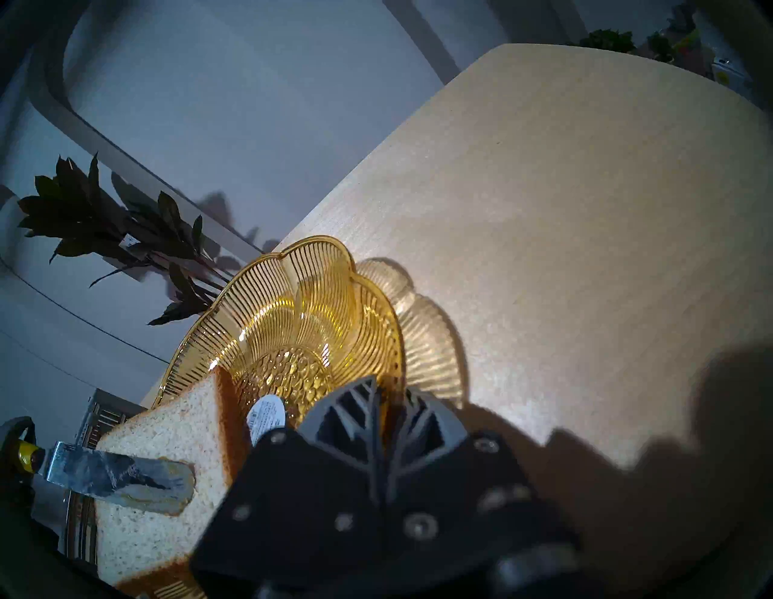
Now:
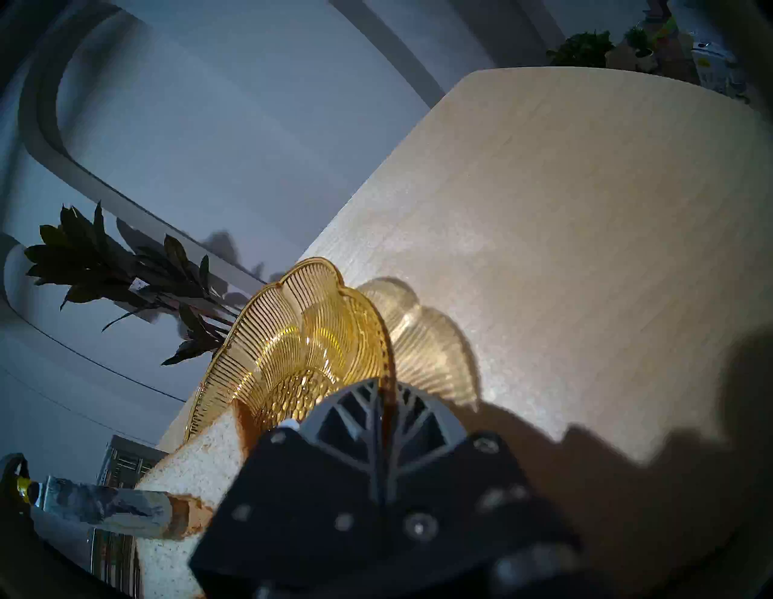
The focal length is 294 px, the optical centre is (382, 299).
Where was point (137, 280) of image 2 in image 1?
[128, 237]
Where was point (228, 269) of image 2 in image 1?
[221, 232]
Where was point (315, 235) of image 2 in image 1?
[313, 204]
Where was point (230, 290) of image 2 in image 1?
[222, 254]
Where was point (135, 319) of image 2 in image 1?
[123, 277]
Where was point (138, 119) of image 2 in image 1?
[142, 72]
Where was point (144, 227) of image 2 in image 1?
[138, 183]
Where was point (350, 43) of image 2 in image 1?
[367, 10]
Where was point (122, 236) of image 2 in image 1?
[116, 190]
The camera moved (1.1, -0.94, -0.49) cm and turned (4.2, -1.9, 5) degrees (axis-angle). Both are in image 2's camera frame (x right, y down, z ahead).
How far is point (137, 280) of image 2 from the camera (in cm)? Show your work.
Same point in image 1: (128, 237)
Lens distortion: too large to triangulate
Estimated depth ≈ 122.8 cm
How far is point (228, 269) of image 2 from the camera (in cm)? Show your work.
Same point in image 1: (221, 232)
Lens distortion: small
Without the rotation = (221, 232) rotated by (-4.2, 1.9, -5) degrees = (231, 269)
Shift in x = 231 - 228 = 3 px, too small to triangulate
Estimated depth ≈ 155.8 cm
